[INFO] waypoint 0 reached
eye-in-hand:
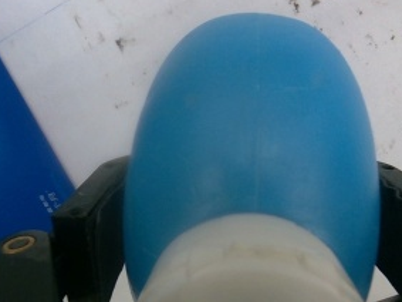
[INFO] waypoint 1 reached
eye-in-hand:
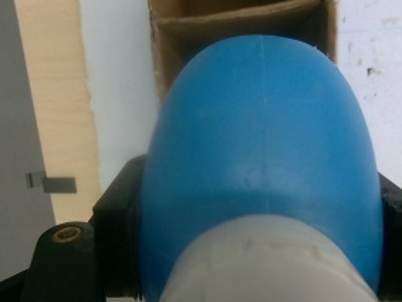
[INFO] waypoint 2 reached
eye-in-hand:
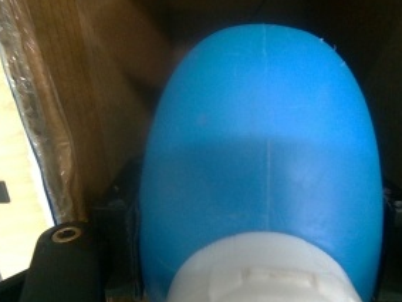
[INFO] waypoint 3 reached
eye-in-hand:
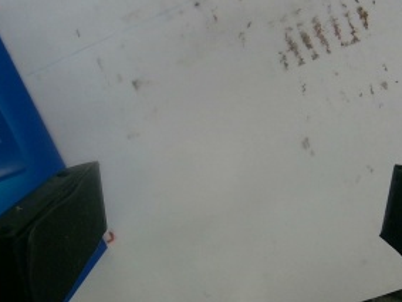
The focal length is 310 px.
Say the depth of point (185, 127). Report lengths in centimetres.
25.2
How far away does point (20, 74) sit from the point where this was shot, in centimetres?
24.9
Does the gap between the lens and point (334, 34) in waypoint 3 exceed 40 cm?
No.
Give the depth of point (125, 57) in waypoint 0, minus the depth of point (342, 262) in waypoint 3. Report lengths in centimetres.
-5.9
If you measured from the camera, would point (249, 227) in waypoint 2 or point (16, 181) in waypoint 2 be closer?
point (249, 227) in waypoint 2
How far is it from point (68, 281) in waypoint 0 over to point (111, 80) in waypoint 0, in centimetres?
16.8
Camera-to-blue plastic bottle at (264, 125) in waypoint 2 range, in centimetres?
6.7
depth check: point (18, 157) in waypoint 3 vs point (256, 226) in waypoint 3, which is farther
point (256, 226) in waypoint 3
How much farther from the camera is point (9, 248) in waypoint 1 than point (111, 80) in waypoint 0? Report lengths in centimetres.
100.2
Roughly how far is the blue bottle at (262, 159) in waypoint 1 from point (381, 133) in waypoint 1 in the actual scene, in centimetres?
31.0
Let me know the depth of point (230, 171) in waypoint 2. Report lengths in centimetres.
6.7
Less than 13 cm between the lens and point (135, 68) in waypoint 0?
No.
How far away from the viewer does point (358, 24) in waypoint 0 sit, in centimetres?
19.3
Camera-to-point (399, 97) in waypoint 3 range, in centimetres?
23.9
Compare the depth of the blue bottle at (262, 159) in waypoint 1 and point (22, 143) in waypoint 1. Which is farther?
point (22, 143) in waypoint 1
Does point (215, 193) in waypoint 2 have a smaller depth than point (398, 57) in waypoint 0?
Yes.
